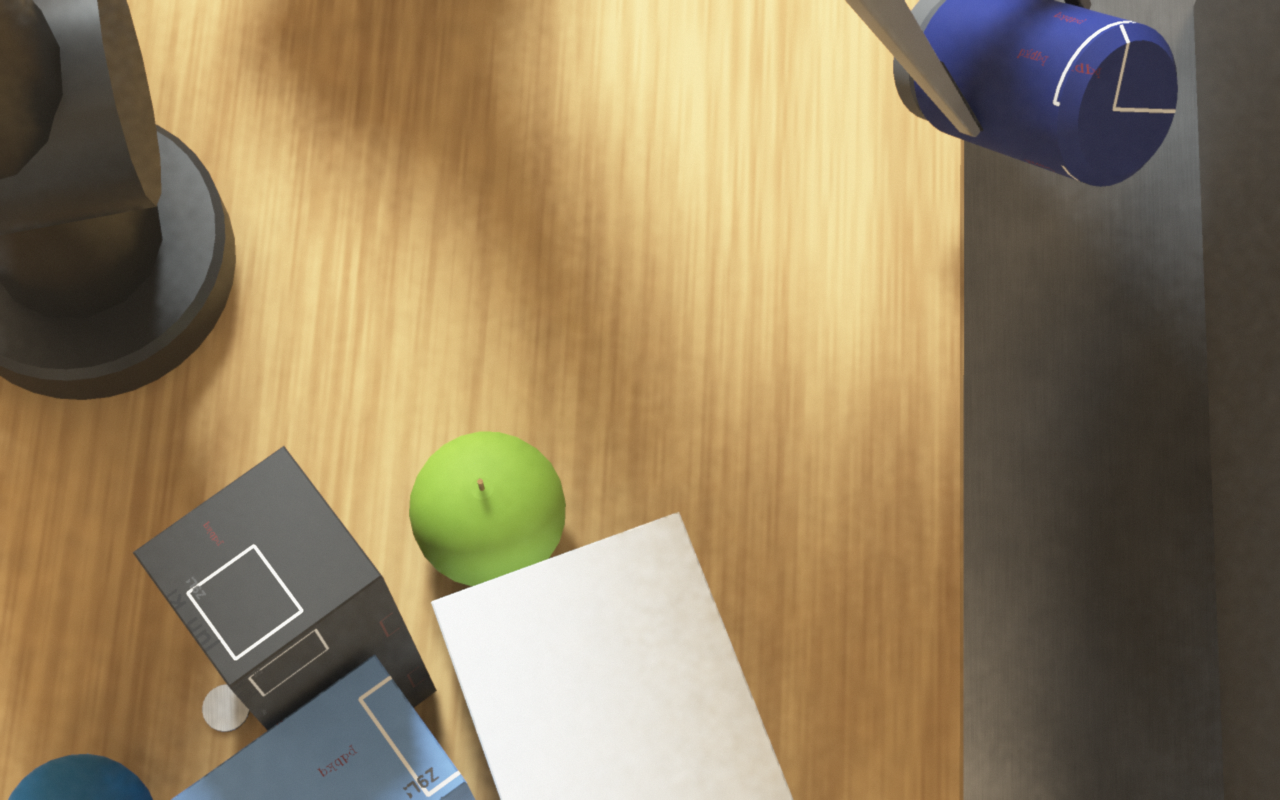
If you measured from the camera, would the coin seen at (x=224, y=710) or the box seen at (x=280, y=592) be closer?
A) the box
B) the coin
A)
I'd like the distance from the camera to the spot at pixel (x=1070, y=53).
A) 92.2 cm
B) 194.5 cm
A)
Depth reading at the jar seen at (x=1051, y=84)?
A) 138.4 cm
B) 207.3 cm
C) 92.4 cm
C)
